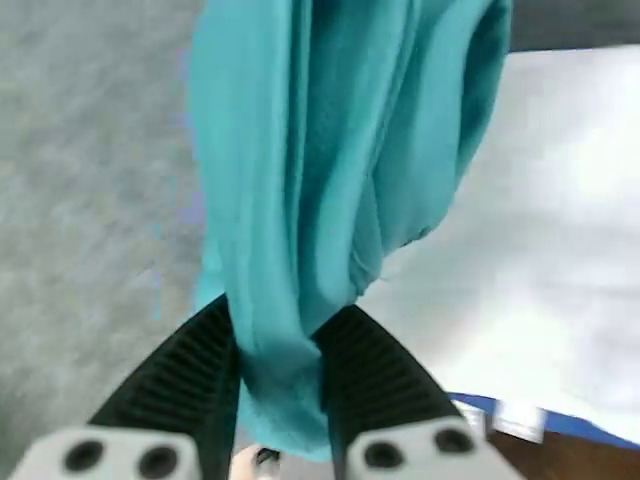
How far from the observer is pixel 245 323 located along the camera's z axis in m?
0.11

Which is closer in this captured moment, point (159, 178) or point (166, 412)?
point (166, 412)

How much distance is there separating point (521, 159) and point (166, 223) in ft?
0.59

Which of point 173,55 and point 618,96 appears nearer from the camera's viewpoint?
point 618,96

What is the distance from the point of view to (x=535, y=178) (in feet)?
0.67

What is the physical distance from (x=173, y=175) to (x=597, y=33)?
0.21 meters

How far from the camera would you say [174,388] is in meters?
0.09

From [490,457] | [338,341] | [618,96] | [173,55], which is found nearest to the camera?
[490,457]

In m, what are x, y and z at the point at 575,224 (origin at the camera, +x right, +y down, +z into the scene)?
(0.115, -0.004, 0.201)

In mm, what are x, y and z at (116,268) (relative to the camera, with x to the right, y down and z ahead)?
(-112, 20, 258)

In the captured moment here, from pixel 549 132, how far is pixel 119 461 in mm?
200

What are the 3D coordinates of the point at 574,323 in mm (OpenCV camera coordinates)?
(117, 41, 206)

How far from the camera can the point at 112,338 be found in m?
0.27

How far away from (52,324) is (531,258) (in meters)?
0.27

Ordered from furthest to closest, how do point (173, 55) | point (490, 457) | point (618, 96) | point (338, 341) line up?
point (173, 55), point (618, 96), point (338, 341), point (490, 457)

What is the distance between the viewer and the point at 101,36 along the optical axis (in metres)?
0.23

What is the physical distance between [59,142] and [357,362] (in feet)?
0.71

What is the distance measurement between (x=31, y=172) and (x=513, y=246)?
251mm

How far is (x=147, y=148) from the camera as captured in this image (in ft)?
0.79

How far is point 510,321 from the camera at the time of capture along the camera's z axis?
213 millimetres

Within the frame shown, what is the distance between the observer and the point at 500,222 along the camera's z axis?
0.21m

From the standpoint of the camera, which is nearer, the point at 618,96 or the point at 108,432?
the point at 108,432

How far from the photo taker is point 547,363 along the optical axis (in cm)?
21.1
